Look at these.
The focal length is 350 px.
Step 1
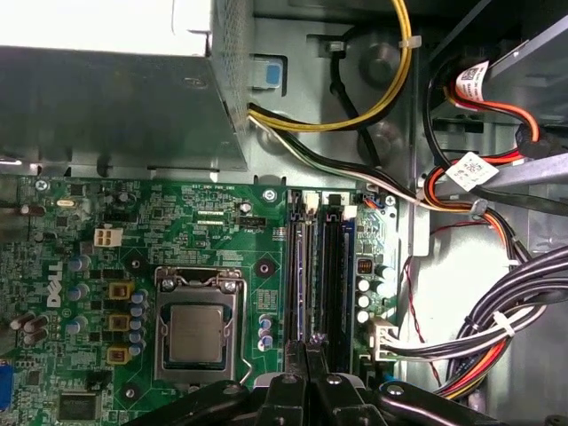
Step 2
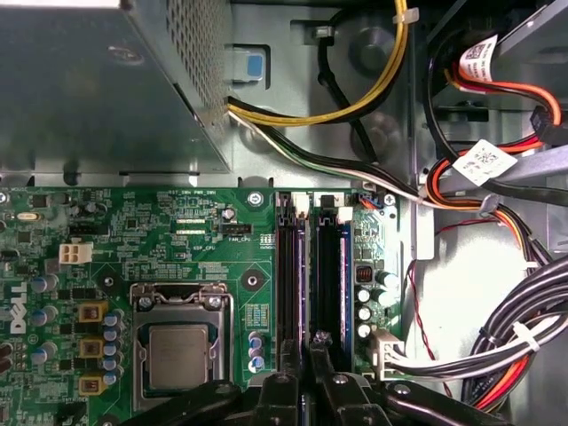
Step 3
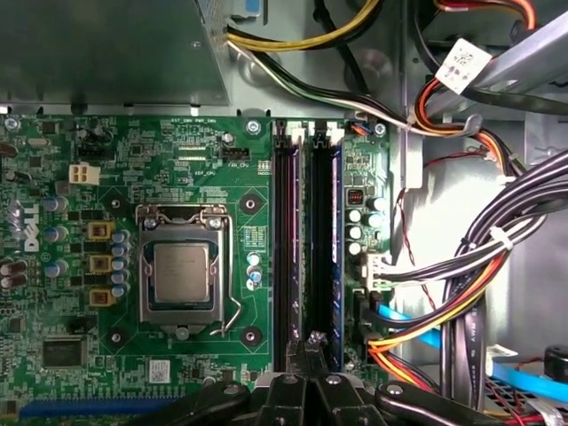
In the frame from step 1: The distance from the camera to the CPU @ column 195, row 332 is 20 cm.
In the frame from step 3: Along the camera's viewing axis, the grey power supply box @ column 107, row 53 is 14 cm out.
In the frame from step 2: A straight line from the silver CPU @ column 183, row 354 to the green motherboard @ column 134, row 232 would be 7 cm long.
